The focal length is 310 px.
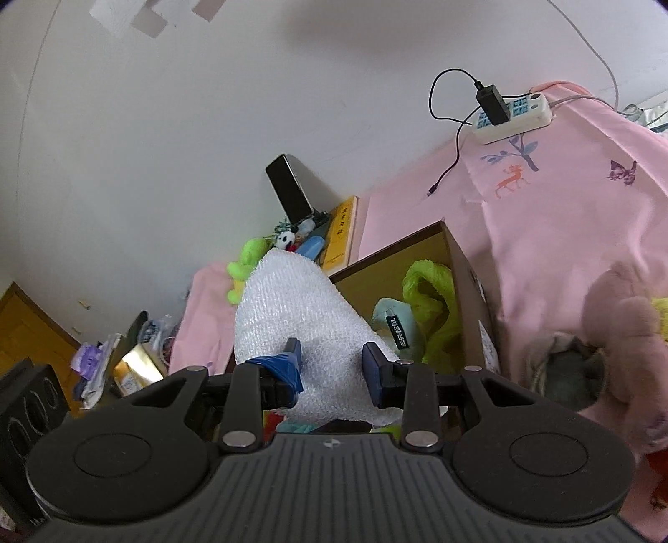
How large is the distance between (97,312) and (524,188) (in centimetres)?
198.6

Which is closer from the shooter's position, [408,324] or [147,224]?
[408,324]

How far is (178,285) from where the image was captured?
110.2 cm

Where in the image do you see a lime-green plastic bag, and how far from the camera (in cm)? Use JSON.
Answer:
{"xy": [430, 301], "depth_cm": 33.1}

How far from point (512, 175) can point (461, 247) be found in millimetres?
157

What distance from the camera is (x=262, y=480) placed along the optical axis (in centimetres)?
4.5

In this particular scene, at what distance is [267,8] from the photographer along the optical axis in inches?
18.12

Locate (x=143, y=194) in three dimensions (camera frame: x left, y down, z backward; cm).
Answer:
(60.0, -24.7, -83.2)

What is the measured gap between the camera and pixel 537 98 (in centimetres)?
41.6

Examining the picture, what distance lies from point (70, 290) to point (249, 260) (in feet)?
4.782

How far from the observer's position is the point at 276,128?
659 mm

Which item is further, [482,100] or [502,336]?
[482,100]

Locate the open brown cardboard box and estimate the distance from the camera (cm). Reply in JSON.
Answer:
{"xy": [459, 267], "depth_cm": 25.1}

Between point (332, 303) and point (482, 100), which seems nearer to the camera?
point (332, 303)

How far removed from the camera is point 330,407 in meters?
0.129

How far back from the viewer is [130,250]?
1016 mm

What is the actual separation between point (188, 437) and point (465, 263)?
0.285 meters

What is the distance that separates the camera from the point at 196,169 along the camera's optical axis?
0.755m

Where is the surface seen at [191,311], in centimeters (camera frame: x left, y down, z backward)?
(43.8, 12.0, -88.6)
